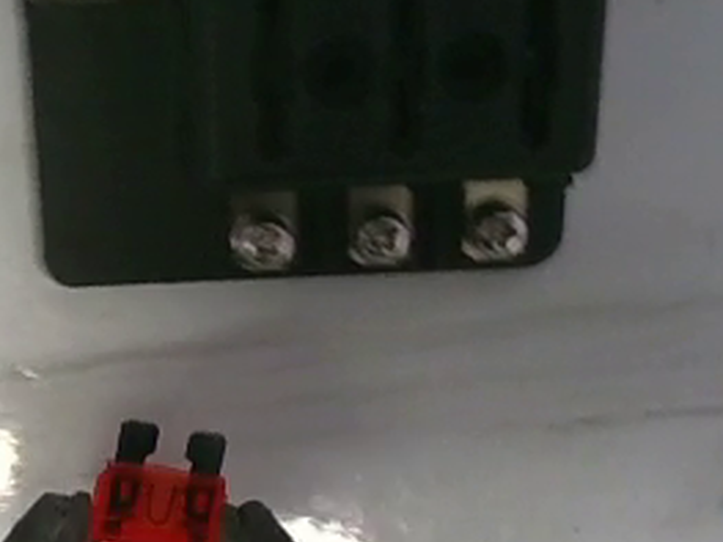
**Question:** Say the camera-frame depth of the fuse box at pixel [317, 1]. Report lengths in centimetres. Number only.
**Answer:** 12.3

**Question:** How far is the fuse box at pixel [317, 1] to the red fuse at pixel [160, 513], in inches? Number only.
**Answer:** 2.7

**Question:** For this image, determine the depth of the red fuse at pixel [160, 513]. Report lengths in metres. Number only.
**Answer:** 0.143

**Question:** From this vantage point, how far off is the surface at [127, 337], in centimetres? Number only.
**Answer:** 14.9

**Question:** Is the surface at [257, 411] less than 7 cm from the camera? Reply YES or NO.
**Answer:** NO

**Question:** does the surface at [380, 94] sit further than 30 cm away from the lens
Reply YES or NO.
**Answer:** NO

